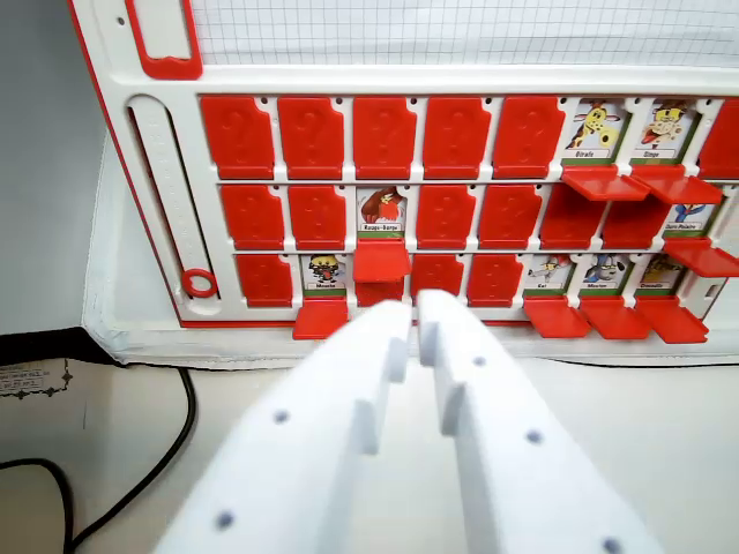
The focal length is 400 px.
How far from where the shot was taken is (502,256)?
0.704ft

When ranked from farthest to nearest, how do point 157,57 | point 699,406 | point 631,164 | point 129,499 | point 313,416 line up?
point 699,406 → point 129,499 → point 631,164 → point 157,57 → point 313,416

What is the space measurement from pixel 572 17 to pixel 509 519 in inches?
6.90

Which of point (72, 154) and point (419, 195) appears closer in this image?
point (419, 195)

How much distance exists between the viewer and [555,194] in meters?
0.20

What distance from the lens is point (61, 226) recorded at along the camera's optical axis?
235 millimetres

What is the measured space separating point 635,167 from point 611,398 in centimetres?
14.7

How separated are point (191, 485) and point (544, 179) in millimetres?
262

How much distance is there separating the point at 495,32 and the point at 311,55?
0.07 meters

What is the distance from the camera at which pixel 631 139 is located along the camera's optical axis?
18.3cm

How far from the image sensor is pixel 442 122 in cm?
17.4

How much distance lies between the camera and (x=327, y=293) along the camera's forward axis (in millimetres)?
237

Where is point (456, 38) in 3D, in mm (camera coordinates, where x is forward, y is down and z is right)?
(159, -88, 34)

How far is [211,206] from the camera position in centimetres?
19.5

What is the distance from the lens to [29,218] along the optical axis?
0.694 ft

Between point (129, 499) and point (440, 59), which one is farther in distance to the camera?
point (129, 499)

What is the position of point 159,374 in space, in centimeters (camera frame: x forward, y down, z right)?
(25.5, 7.2, -13.4)

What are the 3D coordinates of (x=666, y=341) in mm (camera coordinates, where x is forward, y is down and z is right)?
(210, 42, 155)

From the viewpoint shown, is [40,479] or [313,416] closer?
[313,416]

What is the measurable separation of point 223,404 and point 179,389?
0.03 meters

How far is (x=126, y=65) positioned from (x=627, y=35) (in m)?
0.20

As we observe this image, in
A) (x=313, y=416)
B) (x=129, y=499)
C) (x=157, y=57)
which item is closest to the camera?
(x=313, y=416)

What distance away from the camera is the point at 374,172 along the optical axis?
0.19m
